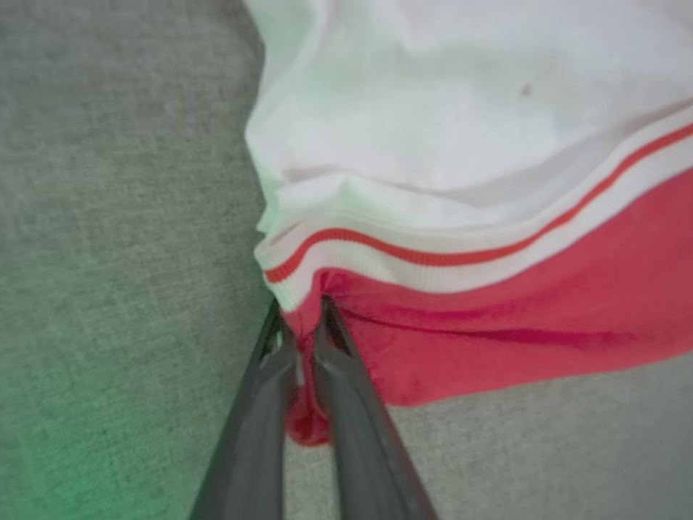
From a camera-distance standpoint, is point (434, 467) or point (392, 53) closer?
point (392, 53)

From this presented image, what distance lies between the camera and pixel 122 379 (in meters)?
0.069

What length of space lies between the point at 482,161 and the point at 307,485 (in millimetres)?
96

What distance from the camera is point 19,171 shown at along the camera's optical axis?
5.9 centimetres

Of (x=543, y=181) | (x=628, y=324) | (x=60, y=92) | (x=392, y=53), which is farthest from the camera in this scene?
(x=628, y=324)

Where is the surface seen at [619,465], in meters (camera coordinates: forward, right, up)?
(0.137, 0.103, -0.078)

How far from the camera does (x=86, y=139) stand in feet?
0.204

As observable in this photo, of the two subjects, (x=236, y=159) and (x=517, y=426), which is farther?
(x=517, y=426)

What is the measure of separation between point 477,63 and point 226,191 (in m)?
0.067

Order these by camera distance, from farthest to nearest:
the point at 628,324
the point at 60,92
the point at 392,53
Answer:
the point at 628,324, the point at 392,53, the point at 60,92

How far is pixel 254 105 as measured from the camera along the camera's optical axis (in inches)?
2.88

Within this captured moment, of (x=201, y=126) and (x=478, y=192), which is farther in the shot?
(x=478, y=192)

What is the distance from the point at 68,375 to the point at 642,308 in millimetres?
166

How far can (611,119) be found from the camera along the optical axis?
4.21 inches

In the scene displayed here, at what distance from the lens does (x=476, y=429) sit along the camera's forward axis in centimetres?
10.6

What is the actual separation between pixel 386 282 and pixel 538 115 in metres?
0.060

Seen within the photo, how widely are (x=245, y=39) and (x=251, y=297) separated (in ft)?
0.175

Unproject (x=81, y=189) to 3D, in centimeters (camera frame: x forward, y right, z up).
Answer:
(6.3, -5.1, 1.4)

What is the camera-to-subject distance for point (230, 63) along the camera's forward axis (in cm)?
7.0

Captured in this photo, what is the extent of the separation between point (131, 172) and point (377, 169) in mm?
54

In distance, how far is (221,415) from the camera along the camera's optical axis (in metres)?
0.077

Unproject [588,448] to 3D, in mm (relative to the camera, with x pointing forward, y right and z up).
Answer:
(127, 85, -66)

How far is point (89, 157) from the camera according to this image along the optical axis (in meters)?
0.063
